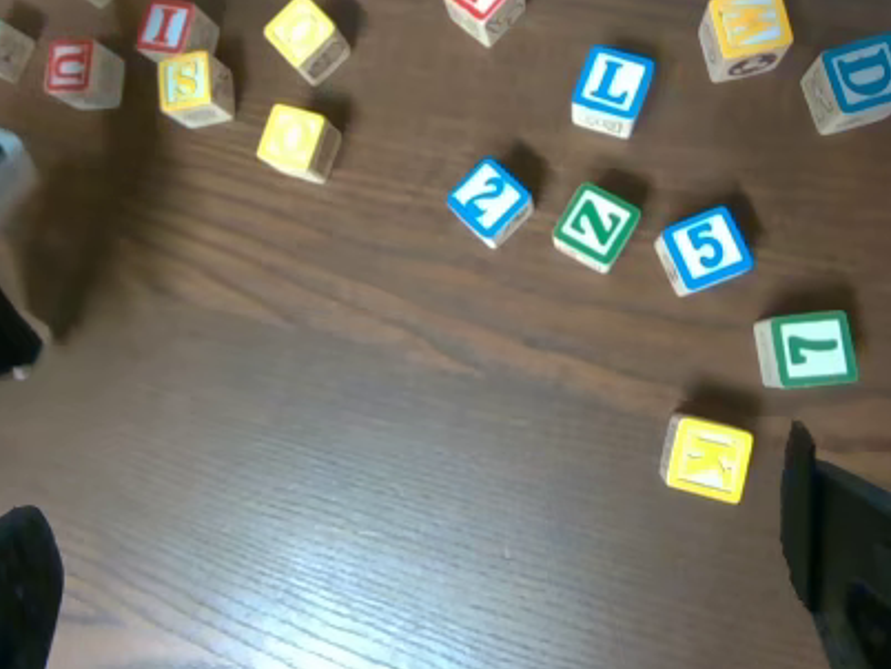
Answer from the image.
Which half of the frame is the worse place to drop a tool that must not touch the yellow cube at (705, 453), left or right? right
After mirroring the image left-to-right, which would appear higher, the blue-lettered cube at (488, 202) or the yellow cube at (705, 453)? the blue-lettered cube
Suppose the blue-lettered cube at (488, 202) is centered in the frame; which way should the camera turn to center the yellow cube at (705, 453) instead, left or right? right
